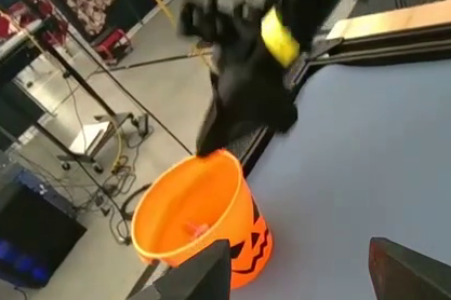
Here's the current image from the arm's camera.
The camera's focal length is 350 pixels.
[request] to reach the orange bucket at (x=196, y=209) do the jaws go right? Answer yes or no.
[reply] No.
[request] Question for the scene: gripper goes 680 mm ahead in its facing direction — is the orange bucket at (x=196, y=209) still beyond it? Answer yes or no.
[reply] No.
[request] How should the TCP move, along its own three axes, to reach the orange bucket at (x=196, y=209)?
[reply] Left 106 mm, then down 120 mm, then forward 337 mm.
